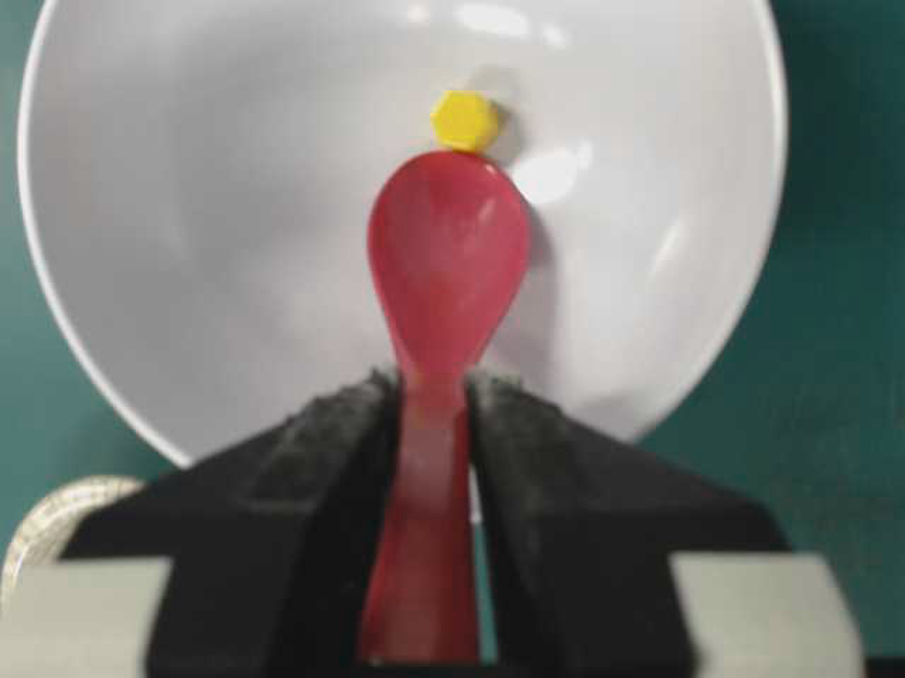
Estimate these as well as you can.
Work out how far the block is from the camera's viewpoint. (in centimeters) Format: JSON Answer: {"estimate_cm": 22.6}
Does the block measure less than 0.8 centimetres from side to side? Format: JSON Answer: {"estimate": false}
